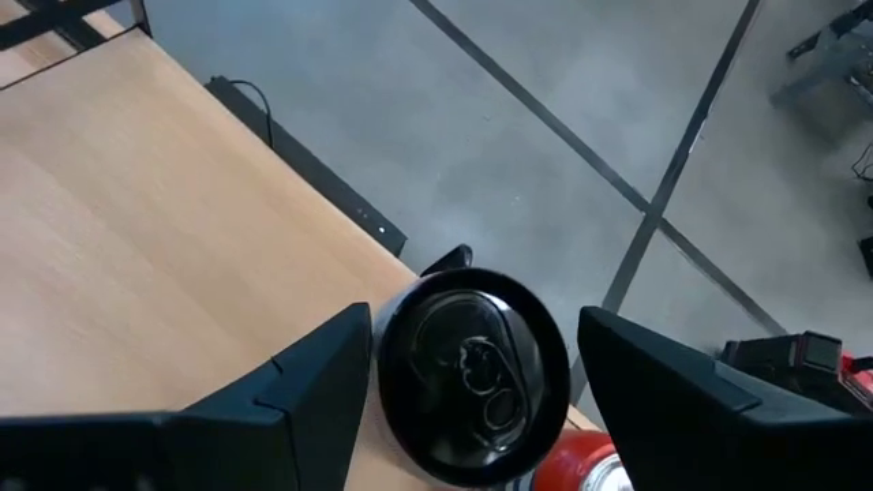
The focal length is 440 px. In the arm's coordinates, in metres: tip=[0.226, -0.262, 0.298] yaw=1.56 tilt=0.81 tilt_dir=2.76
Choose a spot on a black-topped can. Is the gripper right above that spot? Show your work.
Black-topped can: pixel (472, 368)
Going straight down, the gripper lands at: (476, 325)
Error right in the image ≈ -0.002 m
Error up in the image ≈ -0.010 m
Image right, in the arm's axes = (cos(yaw), sin(yaw)) = (cos(1.56), sin(1.56)) = (0.011, 1.000)
Image up, in the arm's axes = (-sin(yaw), cos(yaw)) = (-1.000, 0.011)
Move = error right × image right + error up × image up = -0.002 × (0.011, 1.000) + (-0.010) × (-1.000, 0.011) = (0.010, -0.002) m
Goal = tip + move = (0.226, -0.262) + (0.010, -0.002) = (0.236, -0.264) m
Length of the move = √(0.010² + (-0.002)²) = 0.010 m
Lined up (within 0.02 m)? 0.010 < 0.02, so yes
